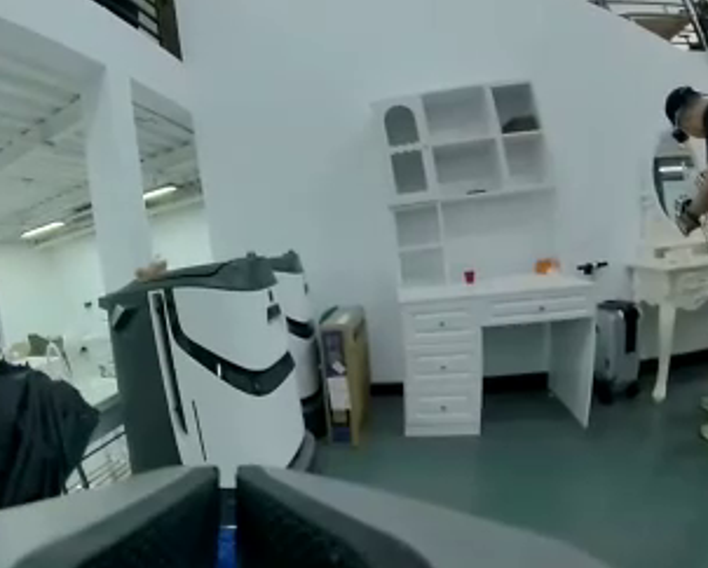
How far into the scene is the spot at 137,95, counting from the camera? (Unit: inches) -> Roughly 74.8 inches.
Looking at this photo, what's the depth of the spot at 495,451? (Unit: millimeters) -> Approximately 1713 millimeters.
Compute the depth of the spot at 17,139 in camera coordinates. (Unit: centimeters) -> 200.1 centimeters.
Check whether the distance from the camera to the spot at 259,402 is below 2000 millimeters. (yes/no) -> yes
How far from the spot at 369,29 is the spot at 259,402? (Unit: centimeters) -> Close to 240.6 centimeters.
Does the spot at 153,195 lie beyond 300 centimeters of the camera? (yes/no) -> yes
